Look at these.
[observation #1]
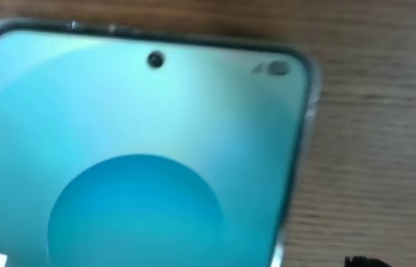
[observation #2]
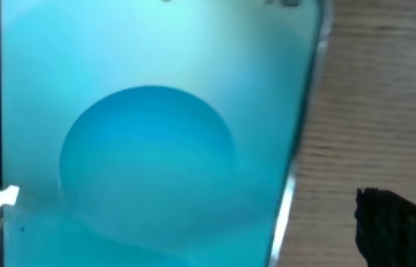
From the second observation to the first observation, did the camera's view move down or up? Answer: Up
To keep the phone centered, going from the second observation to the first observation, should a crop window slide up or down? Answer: Down
